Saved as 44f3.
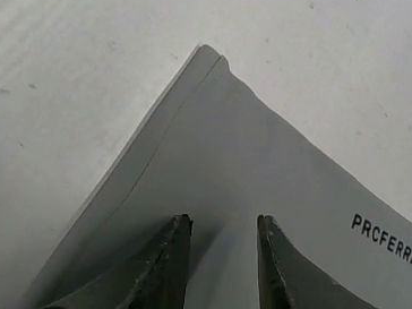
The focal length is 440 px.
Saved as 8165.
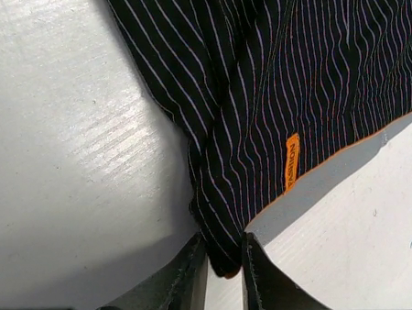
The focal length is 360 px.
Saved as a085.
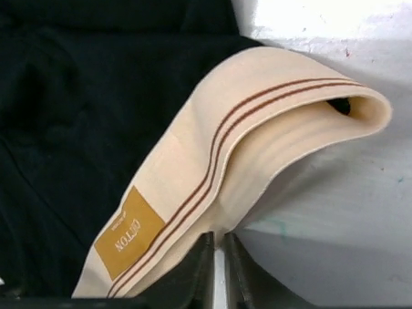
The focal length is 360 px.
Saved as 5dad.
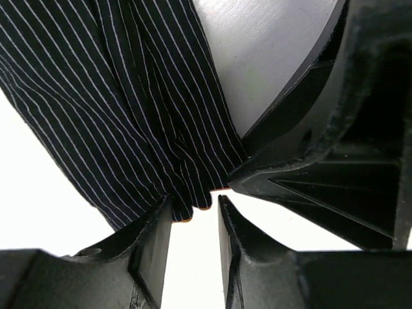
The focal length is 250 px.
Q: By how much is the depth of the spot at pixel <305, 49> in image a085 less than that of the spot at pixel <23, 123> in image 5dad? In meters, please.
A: 0.033m
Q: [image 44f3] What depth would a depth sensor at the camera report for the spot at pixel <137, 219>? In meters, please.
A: 0.145m
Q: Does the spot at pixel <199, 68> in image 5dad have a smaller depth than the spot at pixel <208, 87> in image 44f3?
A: yes
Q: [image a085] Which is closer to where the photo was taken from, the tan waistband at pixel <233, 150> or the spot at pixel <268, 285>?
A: the spot at pixel <268, 285>
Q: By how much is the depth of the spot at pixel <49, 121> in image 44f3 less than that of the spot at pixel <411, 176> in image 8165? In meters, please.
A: 0.124m
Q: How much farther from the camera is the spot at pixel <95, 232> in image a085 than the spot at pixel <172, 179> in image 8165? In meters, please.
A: 0.063m
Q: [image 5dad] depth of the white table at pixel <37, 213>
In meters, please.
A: 0.179m
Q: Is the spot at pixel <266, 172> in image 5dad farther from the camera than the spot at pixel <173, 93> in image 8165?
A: no
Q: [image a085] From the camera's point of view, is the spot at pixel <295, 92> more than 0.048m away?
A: yes
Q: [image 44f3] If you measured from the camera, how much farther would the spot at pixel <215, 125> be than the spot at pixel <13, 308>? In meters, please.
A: 0.033m
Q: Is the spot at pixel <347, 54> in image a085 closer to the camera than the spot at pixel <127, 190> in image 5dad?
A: yes
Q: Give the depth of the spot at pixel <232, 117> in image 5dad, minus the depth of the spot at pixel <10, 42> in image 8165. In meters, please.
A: 0.042m
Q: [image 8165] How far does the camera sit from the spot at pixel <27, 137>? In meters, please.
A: 0.110m
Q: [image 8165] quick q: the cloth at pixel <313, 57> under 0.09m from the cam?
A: no
